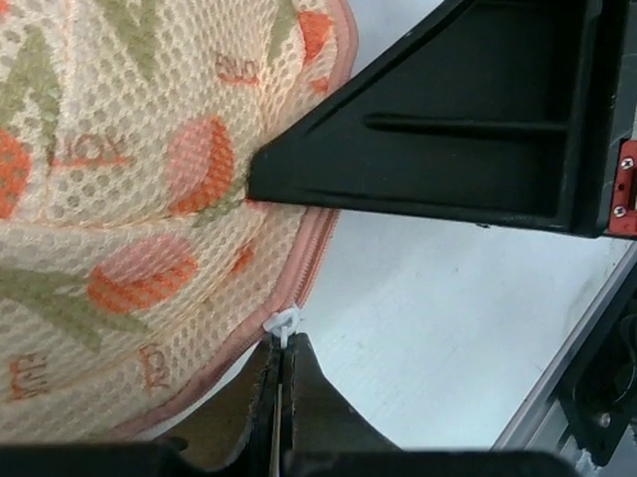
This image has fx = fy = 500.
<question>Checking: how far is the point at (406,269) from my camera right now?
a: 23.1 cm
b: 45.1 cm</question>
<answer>a</answer>
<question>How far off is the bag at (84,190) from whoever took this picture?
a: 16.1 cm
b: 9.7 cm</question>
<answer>b</answer>
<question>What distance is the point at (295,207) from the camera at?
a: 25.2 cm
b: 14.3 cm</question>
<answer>b</answer>
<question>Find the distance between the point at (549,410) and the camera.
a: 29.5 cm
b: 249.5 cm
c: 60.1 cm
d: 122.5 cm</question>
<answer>a</answer>
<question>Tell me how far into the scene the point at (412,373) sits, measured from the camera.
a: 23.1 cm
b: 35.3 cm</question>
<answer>a</answer>
